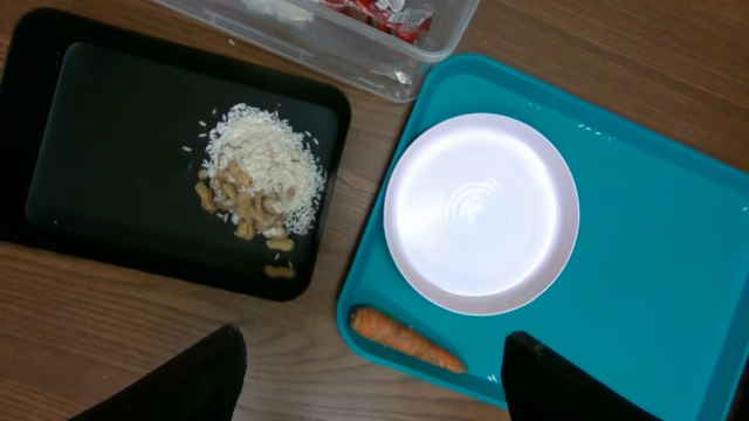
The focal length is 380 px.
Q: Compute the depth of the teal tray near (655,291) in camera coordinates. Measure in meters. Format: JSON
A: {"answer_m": 0.392}
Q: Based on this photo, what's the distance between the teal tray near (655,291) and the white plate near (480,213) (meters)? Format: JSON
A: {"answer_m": 0.209}
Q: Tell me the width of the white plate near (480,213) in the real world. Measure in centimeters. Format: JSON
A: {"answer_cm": 18.5}
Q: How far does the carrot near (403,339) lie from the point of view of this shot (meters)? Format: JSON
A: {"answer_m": 0.343}
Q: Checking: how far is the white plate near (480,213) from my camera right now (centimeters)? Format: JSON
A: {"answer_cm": 36.9}
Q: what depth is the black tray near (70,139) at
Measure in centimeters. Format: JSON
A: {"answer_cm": 33.5}
